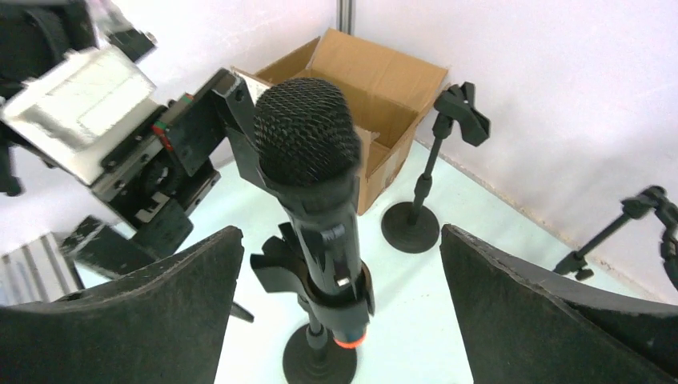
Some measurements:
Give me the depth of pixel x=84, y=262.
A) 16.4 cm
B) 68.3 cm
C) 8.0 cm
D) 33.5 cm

A

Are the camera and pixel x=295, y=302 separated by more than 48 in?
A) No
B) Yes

A

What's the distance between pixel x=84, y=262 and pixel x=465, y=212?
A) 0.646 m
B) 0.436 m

A

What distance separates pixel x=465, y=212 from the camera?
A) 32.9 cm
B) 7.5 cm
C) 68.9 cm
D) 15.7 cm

C

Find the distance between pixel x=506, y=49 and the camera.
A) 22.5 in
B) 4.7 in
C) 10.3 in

A

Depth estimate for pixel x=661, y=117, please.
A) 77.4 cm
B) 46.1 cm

B

